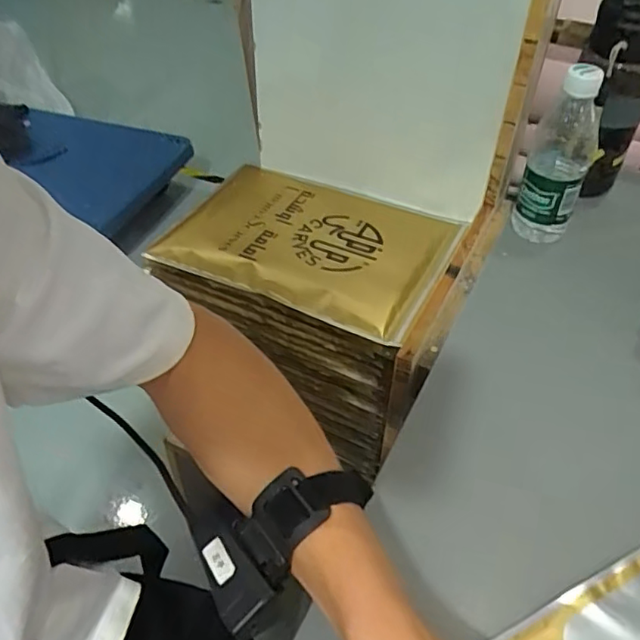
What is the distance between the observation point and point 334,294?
0.665 meters

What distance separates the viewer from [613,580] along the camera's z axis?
0.381 metres

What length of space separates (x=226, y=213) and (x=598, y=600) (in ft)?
1.914

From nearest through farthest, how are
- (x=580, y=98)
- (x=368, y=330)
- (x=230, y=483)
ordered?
(x=230, y=483) < (x=580, y=98) < (x=368, y=330)

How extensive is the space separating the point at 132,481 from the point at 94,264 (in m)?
0.848

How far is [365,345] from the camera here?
2.093ft

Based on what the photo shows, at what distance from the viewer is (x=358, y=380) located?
2.242 ft

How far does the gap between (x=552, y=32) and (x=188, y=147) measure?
4.386 feet

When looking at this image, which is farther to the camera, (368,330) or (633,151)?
(633,151)

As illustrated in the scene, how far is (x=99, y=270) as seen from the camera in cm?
31.6

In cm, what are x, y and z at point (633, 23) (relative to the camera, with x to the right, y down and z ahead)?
(29.8, -28.1, 55.7)

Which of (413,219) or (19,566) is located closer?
(19,566)

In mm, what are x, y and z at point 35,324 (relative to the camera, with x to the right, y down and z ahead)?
(-141, 2, 292)

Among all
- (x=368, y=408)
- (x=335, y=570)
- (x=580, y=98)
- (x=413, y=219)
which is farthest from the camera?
(x=413, y=219)

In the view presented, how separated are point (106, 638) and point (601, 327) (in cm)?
49.2

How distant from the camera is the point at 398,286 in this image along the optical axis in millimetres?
668

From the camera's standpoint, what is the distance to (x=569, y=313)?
56.5cm

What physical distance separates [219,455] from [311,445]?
56mm

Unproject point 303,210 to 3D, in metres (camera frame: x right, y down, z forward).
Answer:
(-0.021, -0.143, 0.767)

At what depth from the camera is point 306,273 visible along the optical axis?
68.7cm

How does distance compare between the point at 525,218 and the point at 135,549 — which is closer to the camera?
the point at 135,549

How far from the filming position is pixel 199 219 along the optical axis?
30.17 inches

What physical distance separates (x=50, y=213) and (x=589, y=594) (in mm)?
396
